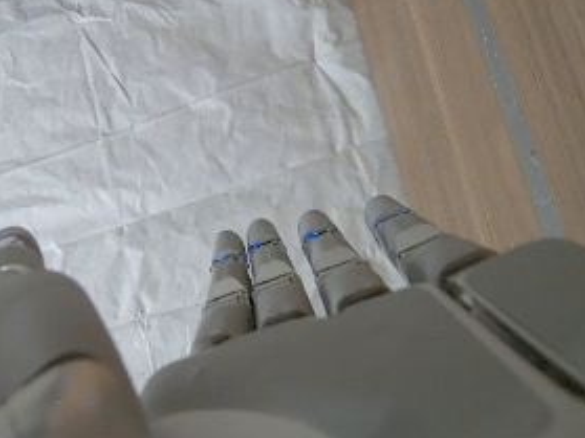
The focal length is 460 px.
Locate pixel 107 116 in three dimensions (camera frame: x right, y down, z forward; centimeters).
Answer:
(-25.2, -13.1, 59.6)

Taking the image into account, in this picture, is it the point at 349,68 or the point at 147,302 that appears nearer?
the point at 147,302

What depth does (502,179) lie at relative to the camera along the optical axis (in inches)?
14.48

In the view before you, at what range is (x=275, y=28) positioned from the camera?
61.5 centimetres

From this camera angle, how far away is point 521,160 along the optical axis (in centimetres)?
34.0

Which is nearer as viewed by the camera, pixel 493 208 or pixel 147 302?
pixel 493 208

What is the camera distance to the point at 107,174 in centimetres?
58.5

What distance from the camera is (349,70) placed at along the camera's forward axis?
2.013 ft

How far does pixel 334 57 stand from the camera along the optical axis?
61.4cm

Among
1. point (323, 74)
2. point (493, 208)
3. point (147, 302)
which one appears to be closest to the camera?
point (493, 208)

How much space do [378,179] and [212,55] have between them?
0.255m

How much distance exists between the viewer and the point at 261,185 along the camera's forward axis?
1.945 ft

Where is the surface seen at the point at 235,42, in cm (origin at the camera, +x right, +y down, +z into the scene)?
(-7.7, -21.4, 61.2)

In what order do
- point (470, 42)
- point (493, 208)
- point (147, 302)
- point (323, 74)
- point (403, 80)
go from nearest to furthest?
point (470, 42) → point (493, 208) → point (403, 80) → point (147, 302) → point (323, 74)

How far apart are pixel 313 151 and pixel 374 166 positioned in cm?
7.2

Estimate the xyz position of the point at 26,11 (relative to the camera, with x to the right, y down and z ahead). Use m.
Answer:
(-0.397, -0.290, 0.617)

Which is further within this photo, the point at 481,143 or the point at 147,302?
the point at 147,302

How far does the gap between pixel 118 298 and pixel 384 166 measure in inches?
14.12

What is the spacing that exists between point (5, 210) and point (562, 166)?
0.604 m

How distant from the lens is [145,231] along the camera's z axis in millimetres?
577

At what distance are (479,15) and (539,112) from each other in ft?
0.250

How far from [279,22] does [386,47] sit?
15.5 cm

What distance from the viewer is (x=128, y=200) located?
582mm
